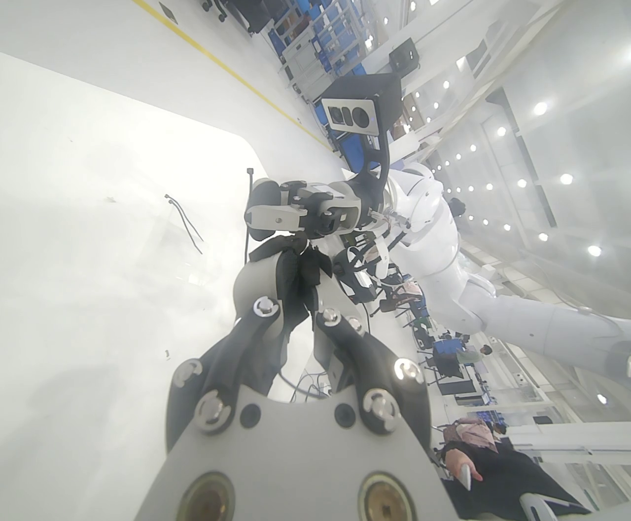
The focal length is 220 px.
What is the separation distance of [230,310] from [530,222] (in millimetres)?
7264

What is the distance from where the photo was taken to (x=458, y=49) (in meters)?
4.296

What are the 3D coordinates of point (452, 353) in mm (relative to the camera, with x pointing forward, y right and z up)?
(4031, 2738, -1727)

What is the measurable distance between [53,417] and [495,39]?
6.859 m

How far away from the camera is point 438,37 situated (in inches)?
167.08

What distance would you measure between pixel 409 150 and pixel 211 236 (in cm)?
659.7

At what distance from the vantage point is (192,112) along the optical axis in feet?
5.136

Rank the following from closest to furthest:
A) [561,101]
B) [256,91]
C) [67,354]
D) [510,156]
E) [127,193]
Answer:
[67,354], [127,193], [256,91], [561,101], [510,156]

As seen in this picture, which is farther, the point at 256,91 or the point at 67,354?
the point at 256,91

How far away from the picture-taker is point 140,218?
0.308m

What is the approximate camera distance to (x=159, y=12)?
1667 mm

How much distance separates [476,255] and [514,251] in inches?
32.87

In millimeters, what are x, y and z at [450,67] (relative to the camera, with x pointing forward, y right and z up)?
(4988, 3345, 4328)

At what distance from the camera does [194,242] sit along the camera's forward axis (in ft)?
1.205

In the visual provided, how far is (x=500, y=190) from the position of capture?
17.760 feet

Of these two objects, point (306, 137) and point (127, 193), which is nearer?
point (127, 193)

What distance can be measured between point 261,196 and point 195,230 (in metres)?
0.229

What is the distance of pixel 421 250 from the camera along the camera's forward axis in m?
0.338

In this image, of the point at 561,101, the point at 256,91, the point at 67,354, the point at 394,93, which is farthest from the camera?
the point at 561,101

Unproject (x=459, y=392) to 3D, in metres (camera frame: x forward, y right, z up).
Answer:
(4.282, 3.034, -2.602)

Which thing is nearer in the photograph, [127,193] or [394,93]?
[394,93]

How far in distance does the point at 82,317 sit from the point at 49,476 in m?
0.123

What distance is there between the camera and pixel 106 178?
29.1 cm
